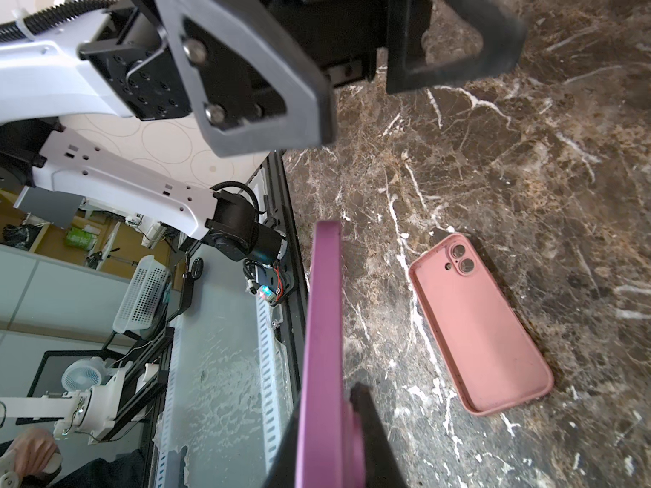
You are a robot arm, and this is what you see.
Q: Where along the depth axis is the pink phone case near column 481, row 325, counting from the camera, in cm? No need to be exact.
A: 26 centimeters, roughly.
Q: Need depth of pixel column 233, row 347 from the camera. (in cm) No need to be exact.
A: Depth: 56 centimeters.
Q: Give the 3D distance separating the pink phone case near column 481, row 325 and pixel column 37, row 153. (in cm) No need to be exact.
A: Just about 49 centimeters.
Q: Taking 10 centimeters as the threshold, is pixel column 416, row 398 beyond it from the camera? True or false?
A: true
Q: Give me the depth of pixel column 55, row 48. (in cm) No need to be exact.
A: Around 20 centimeters.
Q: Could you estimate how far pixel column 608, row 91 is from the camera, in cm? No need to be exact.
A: It's 25 centimeters away.
